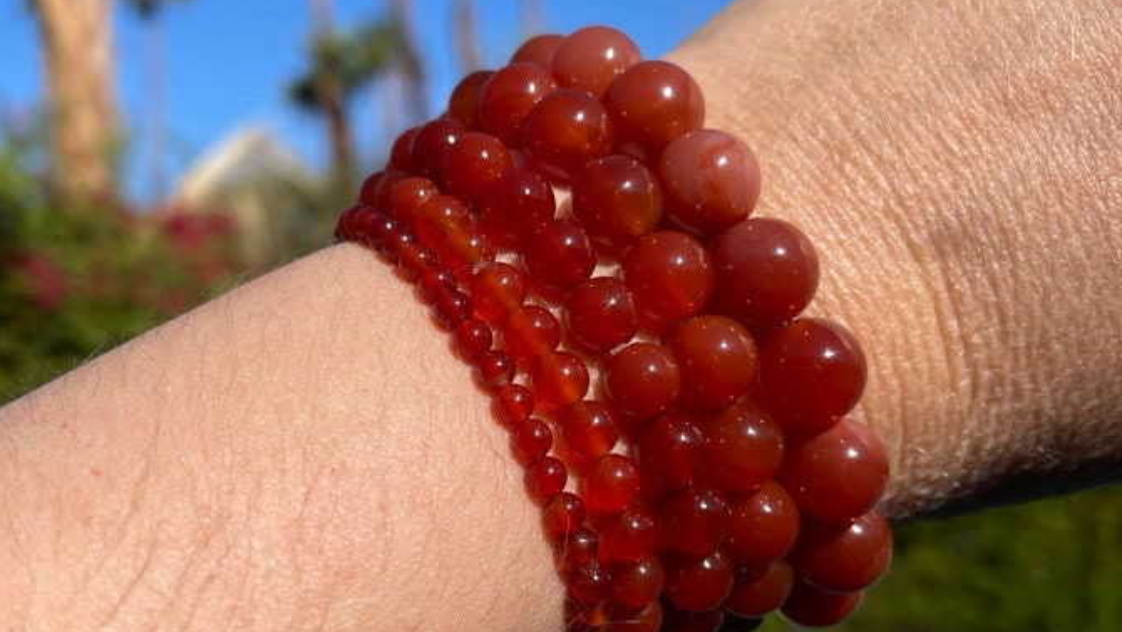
Tell me the width of the glossy bead at (813, 372) in the real world. I need it in mm. No need to be exact. Return JSON.

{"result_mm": 12}

what length is the multi-strand beaded bracelet at (637, 346)
I need it in mm. No need to be exact. Return JSON.

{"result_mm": 68}

Compute the depth of the glossy bead at (813, 372) in camera coordinates. I need it in mm. No need to be exact. Return JSON.

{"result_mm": 191}

